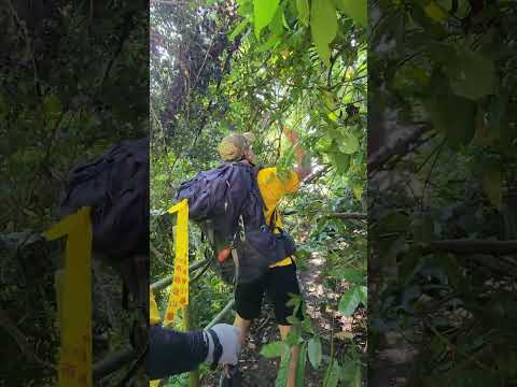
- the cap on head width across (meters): 0.16
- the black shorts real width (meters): 0.42
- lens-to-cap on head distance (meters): 4.92
